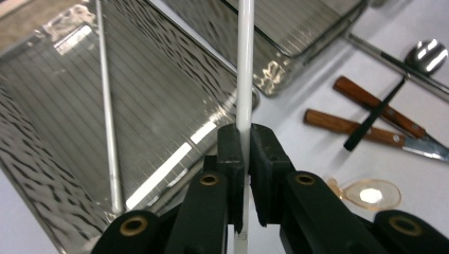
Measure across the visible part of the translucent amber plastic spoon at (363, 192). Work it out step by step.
Physical size ≈ 2.6 cm
Opposite edges: (363, 207), (364, 179)
Apparent size = √((364 - 363)² + (207 - 179)²) = 28 px
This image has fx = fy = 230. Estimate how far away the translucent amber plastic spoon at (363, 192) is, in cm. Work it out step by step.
Depth = focal length · physical size / apparent size = 230 · 2.6 / 28 = 21.4 cm
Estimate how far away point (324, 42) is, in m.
0.208
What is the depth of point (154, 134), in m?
0.228
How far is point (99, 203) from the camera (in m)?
0.206
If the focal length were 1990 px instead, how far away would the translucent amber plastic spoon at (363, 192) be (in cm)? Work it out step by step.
Depth = focal length · physical size / apparent size = 1990 · 2.6 / 28 = 184.8 cm
